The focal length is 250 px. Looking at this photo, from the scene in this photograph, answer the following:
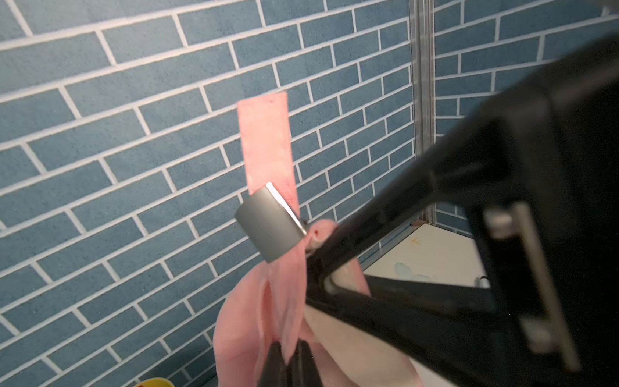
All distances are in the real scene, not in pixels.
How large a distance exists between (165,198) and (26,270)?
0.187m

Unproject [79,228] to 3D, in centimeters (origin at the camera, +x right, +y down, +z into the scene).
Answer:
(-31.5, 4.5, 30.7)

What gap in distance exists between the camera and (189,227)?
38.9cm

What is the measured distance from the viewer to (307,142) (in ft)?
1.605

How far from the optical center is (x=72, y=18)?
270mm

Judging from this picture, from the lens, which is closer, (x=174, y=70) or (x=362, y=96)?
(x=174, y=70)

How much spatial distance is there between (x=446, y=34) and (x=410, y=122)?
176 millimetres

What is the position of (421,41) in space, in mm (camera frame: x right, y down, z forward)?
(239, -309, 578)

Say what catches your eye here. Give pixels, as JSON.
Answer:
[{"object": "grey metal buckle", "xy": [270, 222]}]

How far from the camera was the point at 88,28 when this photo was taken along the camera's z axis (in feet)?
0.914

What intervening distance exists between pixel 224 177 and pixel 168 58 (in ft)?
0.571

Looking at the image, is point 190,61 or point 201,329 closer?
point 190,61

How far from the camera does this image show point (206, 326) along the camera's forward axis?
1.460ft

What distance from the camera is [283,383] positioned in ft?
0.226

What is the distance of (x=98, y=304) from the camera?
13.28 inches

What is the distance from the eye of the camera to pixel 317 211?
21.41 inches

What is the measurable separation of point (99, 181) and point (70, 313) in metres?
0.187

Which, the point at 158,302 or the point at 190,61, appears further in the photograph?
the point at 158,302
